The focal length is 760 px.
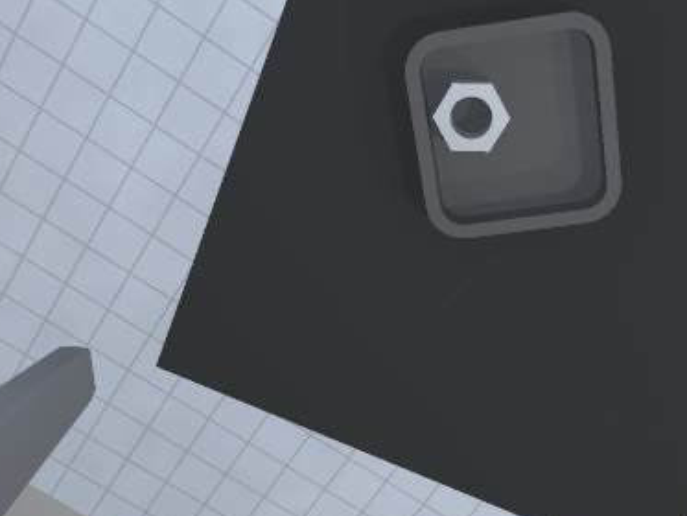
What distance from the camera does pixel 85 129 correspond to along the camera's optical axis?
41.6 centimetres

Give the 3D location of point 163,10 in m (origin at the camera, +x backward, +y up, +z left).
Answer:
(-0.389, 0.122, 0.088)

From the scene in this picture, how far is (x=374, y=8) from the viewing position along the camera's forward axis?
14.56 inches

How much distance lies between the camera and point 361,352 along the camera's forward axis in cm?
43.0

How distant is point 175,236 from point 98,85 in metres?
0.086

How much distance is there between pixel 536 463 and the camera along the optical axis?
1.421ft

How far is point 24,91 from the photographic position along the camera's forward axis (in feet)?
1.362

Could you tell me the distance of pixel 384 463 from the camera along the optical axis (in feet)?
1.478

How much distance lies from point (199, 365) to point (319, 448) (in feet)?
0.277

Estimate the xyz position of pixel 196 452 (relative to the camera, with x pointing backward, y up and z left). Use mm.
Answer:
(-469, -115, 86)

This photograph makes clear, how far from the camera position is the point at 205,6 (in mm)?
385

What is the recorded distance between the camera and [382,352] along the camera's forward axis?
1.403 ft

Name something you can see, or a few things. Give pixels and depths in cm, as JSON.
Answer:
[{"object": "nut", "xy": [470, 139], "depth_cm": 36.2}, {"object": "tray", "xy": [540, 133], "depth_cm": 37.1}]
